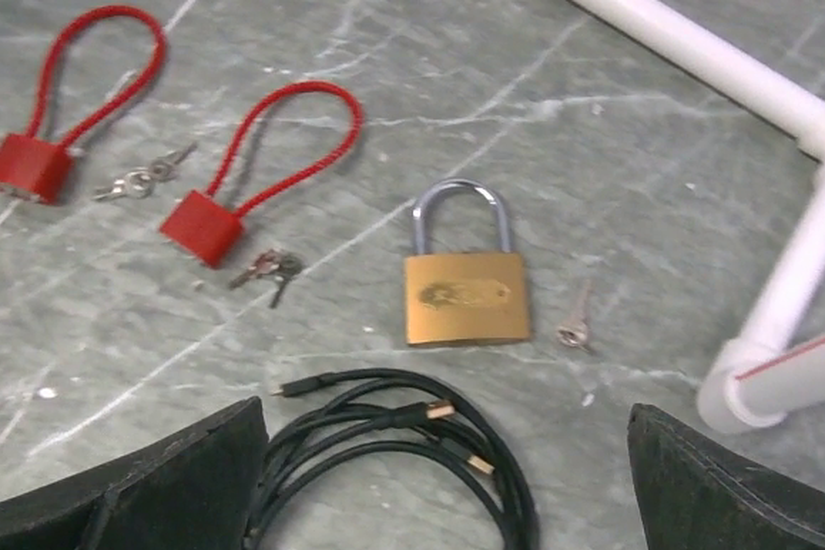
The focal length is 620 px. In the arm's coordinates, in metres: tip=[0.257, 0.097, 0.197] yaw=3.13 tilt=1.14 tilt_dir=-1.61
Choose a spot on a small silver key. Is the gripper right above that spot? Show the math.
Small silver key: pixel (576, 321)
Spot straight below the gripper: (435, 469)
Offset right in the image ≈ 0.080 m
Offset up in the image ≈ 0.084 m
Image right, in the arm's axes = (cos(yaw), sin(yaw)) = (cos(3.13), sin(3.13)) = (-1.000, 0.012)
Image up, in the arm's axes = (-sin(yaw), cos(yaw)) = (-0.012, -1.000)
Move = offset right · image right + offset up · image up = 0.080 · (-1.000, 0.012) + 0.084 · (-0.012, -1.000) = (-0.081, -0.083) m
Goal = tip + move = (0.257, 0.097) + (-0.081, -0.083) = (0.176, 0.014) m
Distance to move = √((-0.081)² + (-0.083)²) = 0.116 m
Lined up (within 0.02 m)? 0.116 ≥ 0.02, so no
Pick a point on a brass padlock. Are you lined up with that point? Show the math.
Brass padlock: pixel (465, 292)
Spot straight below the gripper: (435, 469)
Offset right in the image ≈ 0.015 m
Offset up in the image ≈ 0.093 m
Image right, in the arm's axes = (cos(yaw), sin(yaw)) = (cos(3.13), sin(3.13)) = (-1.000, 0.012)
Image up, in the arm's axes = (-sin(yaw), cos(yaw)) = (-0.012, -1.000)
Move = offset right · image right + offset up · image up = 0.015 · (-1.000, 0.012) + 0.093 · (-0.012, -1.000) = (-0.016, -0.093) m
Goal = tip + move = (0.257, 0.097) + (-0.016, -0.093) = (0.241, 0.004) m
Distance to move = √((-0.016)² + (-0.093)²) = 0.094 m
Lined up (within 0.02 m)? 0.094 ≥ 0.02, so no
